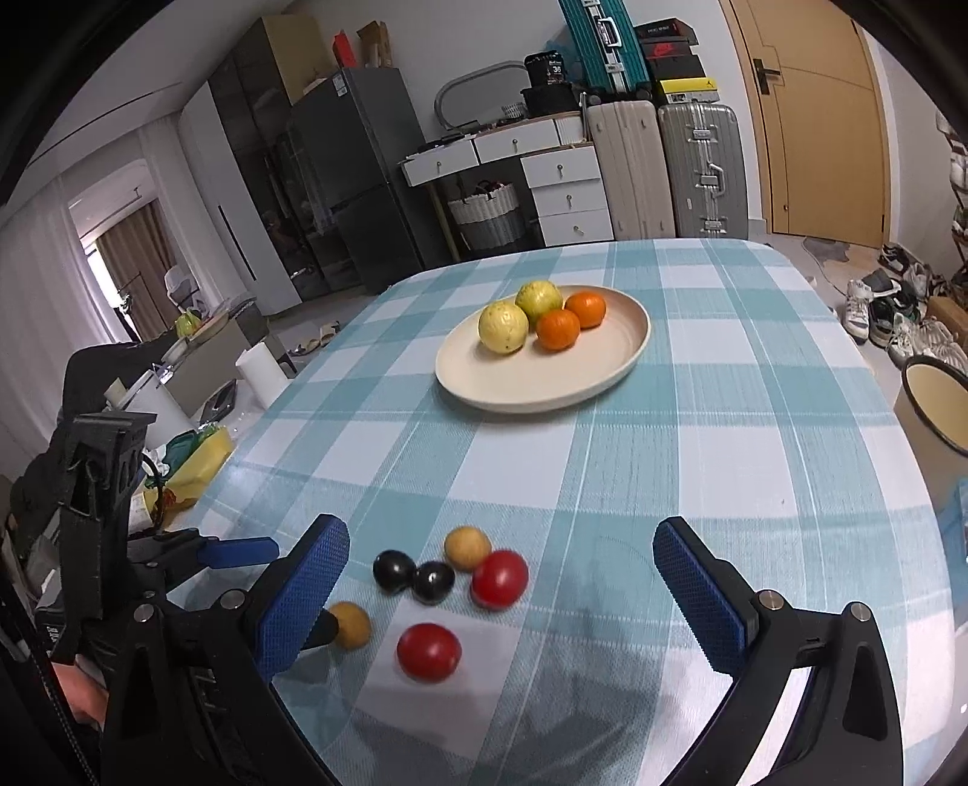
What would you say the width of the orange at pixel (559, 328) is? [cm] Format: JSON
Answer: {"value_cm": 3.8}
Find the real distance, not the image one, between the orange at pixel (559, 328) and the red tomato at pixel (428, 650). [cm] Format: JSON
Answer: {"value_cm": 26.1}
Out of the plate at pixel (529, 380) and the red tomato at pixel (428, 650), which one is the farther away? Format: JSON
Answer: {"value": "plate"}
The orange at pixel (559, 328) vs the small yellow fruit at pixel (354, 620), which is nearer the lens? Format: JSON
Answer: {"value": "small yellow fruit"}
